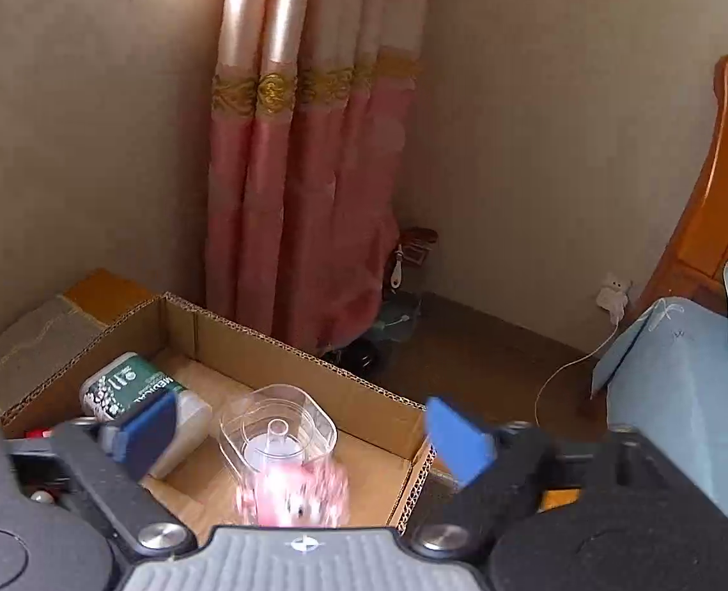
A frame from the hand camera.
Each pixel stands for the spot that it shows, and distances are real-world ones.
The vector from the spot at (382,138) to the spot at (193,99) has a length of 0.417 meters.
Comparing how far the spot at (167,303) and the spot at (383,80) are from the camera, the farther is the spot at (383,80).
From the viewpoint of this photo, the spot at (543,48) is 0.967 meters away.
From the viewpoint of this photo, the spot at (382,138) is 0.900 meters away.
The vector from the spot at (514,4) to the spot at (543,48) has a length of 0.124 meters.
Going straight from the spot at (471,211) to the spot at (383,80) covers 0.522 meters.
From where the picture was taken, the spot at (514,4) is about 0.933 meters away.
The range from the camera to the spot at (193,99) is 0.582 meters.
